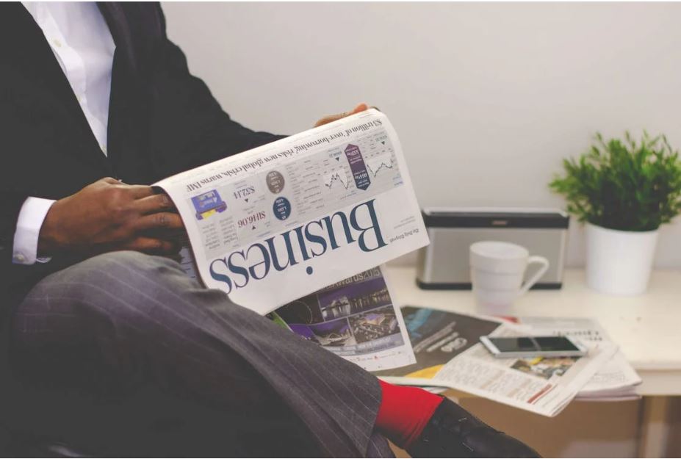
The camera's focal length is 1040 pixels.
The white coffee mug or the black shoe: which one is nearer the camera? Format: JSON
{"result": "black shoe"}
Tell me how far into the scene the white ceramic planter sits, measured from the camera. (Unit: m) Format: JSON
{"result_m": 1.84}
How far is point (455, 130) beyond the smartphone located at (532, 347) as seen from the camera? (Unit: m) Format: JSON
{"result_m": 0.32}
